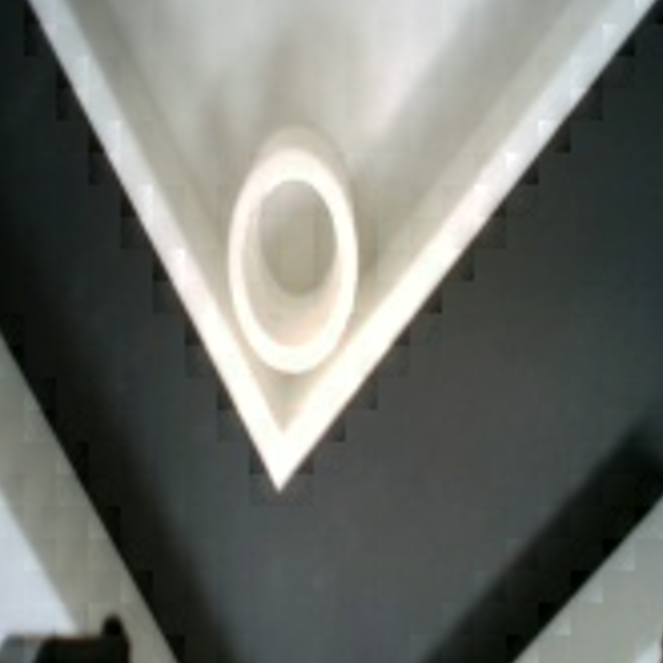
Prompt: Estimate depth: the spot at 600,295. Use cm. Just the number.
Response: 18.7

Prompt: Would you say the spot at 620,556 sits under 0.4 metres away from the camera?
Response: yes

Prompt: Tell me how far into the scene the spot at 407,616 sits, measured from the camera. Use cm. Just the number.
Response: 20.5

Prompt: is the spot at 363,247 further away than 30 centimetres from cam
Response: no

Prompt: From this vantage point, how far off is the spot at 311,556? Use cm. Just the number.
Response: 20.1

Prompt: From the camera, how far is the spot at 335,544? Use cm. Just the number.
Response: 20.0

